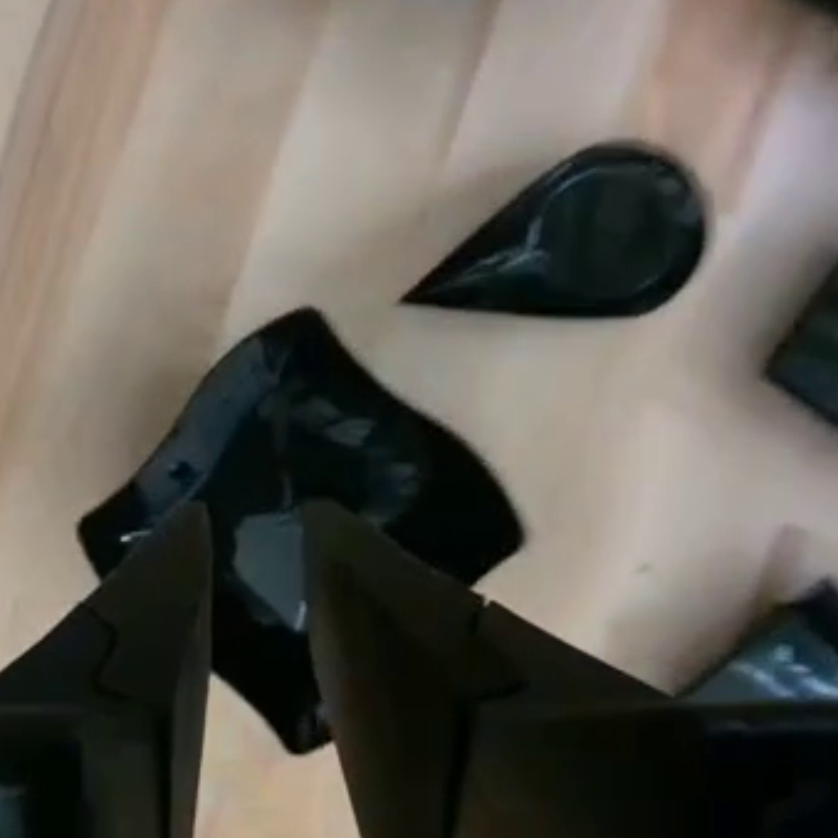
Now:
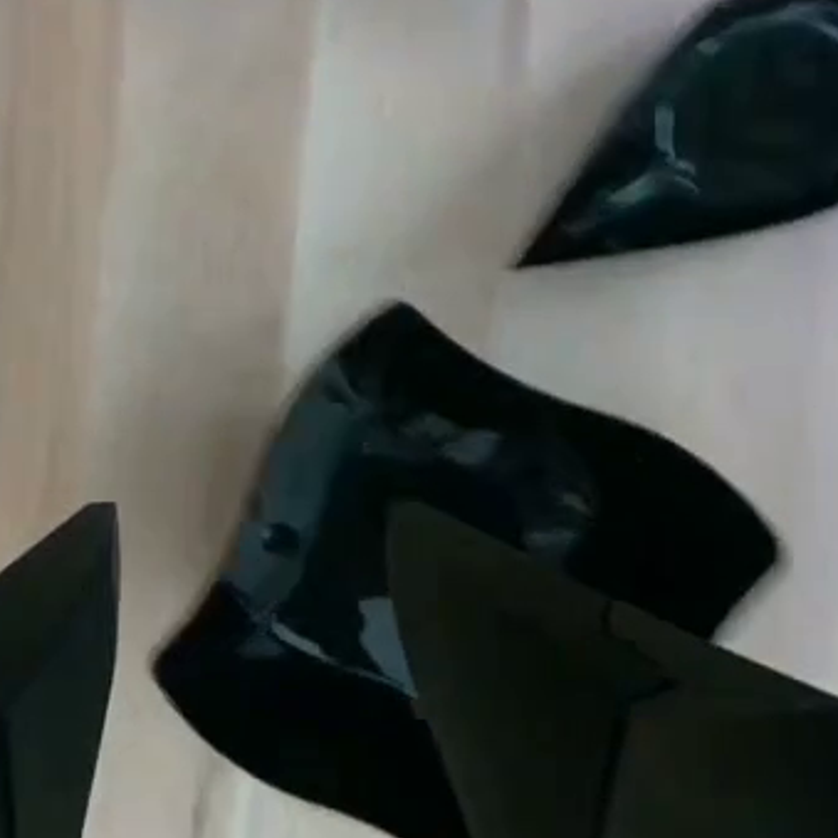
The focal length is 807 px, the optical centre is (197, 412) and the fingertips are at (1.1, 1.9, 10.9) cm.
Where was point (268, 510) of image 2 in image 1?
[181, 442]
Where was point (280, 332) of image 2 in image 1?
[223, 309]
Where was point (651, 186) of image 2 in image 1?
[515, 267]
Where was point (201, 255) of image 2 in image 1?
[177, 234]
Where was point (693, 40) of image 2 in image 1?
[569, 171]
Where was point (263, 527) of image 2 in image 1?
[173, 459]
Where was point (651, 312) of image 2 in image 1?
[492, 360]
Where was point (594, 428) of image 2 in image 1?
[434, 437]
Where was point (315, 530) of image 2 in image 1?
[213, 466]
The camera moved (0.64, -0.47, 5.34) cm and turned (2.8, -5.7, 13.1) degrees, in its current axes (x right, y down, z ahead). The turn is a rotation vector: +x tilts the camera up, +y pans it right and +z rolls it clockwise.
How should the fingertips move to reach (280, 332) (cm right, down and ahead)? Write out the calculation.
Match in image 1: (223, 309)
Lens distortion: small
Corrected for the turn = (223, 309) rotated by (-2.8, 5.7, -13.1) degrees = (283, 336)
Parallax in y = 336 − 332 = 4 px, too small to triangulate
Depth by eye ≈ 18.0 cm
Right of the camera = (x − centre x) × depth / focal length = (280 − 197) × 18.0 / 807 = 1.9 cm
Down from the camera = (y − centre y) × depth / focal length = (332 − 412) × 18.0 / 807 = -1.8 cm
From the fingertips = (right, down, depth) − fingertips = (1.9, -1.8, 18.0) − (1.1, 1.9, 10.9) = (0.8, -3.7, 7.1) cm
Between the fingers? no
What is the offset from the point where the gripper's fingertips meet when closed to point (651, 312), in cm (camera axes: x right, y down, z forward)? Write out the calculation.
Match in image 1: (492, 360)
Lens distortion: small
Corrected for the turn = (492, 360) rotated by (-2.8, 5.7, -13.1) degrees = (569, 321)
Parallax in x = 569 − 651 = -82 px
Pixels from centre = 569 − 197 = 372 px
Depth = (focal length × move right − pixels from centre × move ahead) / parallax = (807 × 0.64 − 372 × 5.34) / (-82) = (516.48 − 1986.48) / (-82) = -1470 / (-82) = 17.9 cm
Right of the camera = (x − centre x) × depth / focal length = (651 − 197) × 17.9 / 807 = 10.1 cm
Down from the camera = (y − centre y) × depth / focal length = (312 − 412) × 17.9 / 807 = -2.2 cm
From the fingertips = (right, down, depth) − fingertips = (10.1, -2.2, 17.9) − (1.1, 1.9, 10.9) = (9.0, -4.1, 7.0) cm
Between the fingers? no
